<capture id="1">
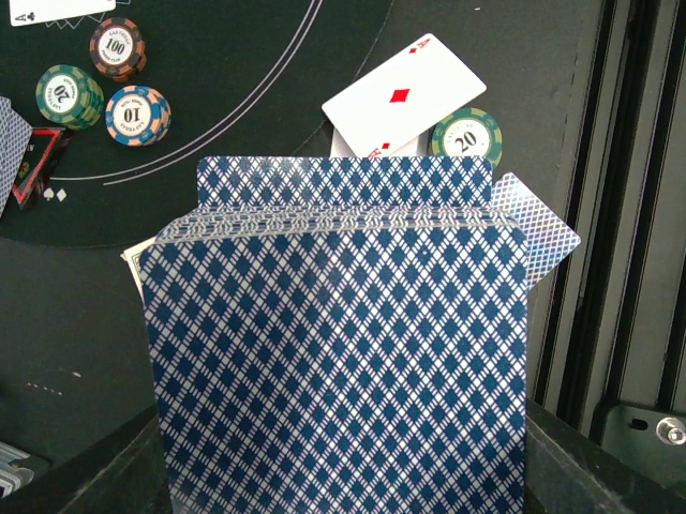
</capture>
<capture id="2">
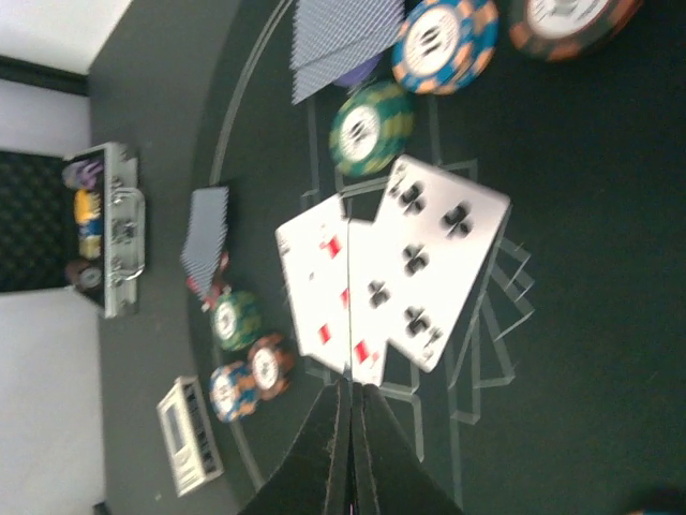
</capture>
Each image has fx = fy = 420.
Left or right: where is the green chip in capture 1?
Right.
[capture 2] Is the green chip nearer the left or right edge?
Left.
